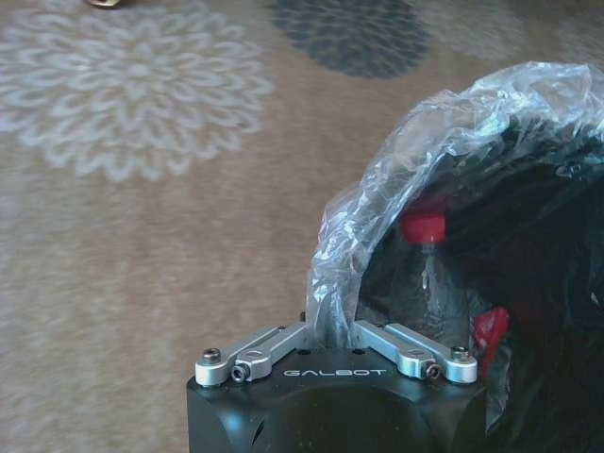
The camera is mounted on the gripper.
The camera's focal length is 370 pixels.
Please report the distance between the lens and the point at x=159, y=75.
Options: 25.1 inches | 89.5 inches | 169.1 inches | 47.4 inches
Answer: 25.1 inches
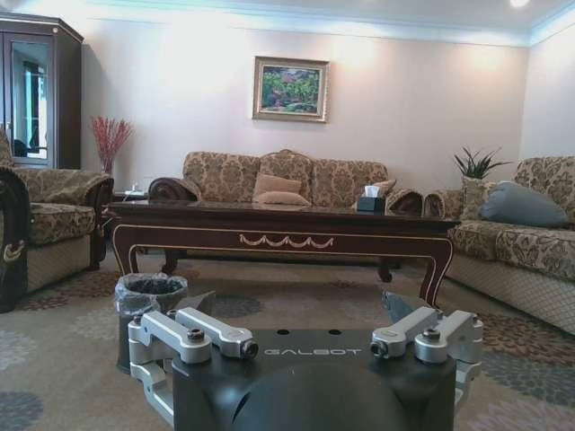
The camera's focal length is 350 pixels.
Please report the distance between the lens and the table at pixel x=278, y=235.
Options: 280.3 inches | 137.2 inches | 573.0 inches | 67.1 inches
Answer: 67.1 inches
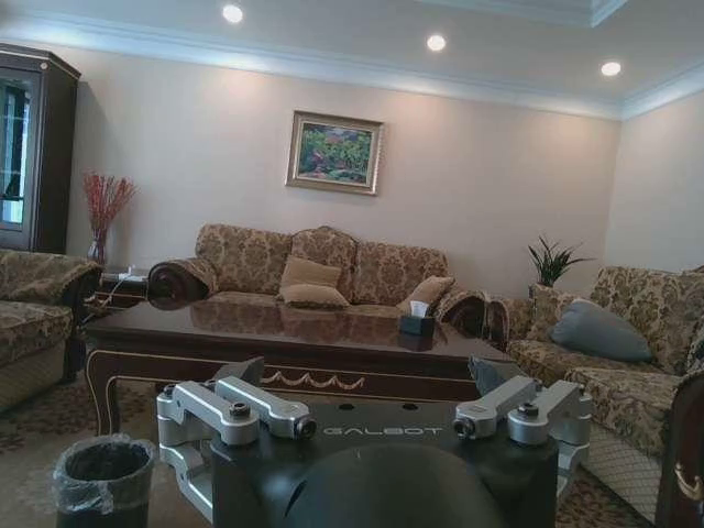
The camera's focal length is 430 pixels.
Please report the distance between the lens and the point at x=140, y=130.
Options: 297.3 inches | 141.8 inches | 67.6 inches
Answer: 141.8 inches
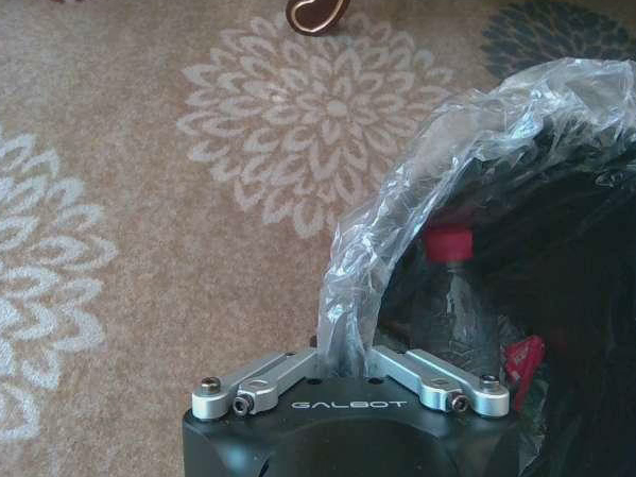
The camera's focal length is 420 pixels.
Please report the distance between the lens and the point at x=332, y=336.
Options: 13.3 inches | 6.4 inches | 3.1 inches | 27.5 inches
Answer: 6.4 inches
